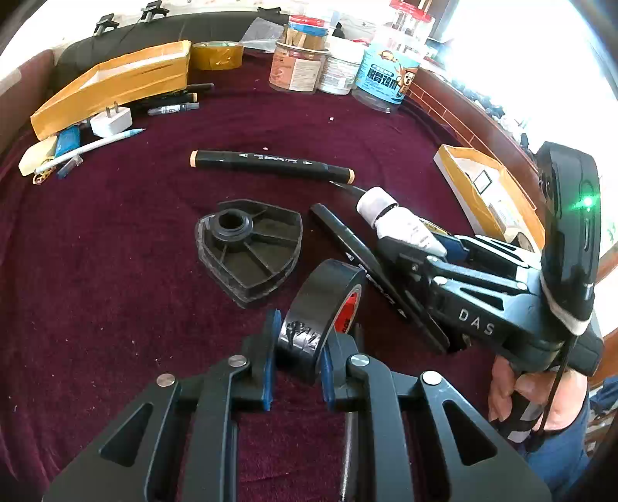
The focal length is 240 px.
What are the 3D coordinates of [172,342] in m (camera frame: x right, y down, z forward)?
(-0.070, 0.050, 0.114)

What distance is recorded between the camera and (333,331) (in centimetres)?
9.5

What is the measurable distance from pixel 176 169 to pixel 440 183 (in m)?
0.317

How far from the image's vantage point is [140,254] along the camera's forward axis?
13.5cm

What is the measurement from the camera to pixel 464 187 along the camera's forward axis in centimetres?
24.7

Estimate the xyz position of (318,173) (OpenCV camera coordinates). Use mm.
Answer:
(19, -69, 199)

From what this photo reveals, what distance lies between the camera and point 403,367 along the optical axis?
0.136 m

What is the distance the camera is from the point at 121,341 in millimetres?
104

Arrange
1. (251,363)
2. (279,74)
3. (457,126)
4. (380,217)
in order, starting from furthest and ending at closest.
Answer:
(457,126) → (279,74) → (380,217) → (251,363)

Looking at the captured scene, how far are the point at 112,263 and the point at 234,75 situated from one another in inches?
14.88

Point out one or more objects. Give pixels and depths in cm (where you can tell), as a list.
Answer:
- charger (112, 122): 16.8 cm
- yellow tape roll (218, 54)
- long yellow box (116, 81)
- black plastic spool holder (249, 247): 13.2 cm
- black marker (270, 164): 18.8 cm

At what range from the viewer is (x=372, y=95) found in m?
0.341

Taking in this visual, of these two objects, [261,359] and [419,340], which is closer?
[261,359]

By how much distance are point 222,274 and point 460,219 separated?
27.8 centimetres

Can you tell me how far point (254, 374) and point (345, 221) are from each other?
146mm

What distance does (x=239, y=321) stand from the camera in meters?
0.131

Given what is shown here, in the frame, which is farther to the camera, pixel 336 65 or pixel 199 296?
pixel 336 65

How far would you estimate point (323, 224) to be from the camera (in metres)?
0.169
